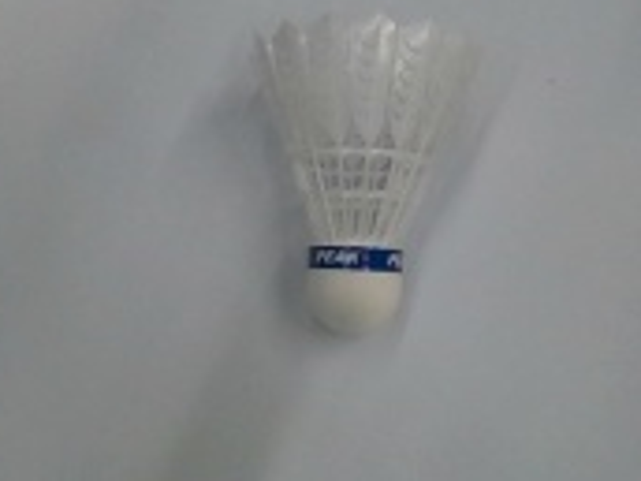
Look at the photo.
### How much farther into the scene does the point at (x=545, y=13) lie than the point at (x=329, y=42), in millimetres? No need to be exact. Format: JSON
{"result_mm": 65}

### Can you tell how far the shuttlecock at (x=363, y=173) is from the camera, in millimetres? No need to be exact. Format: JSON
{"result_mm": 215}

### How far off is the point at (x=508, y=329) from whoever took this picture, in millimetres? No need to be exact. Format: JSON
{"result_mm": 238}

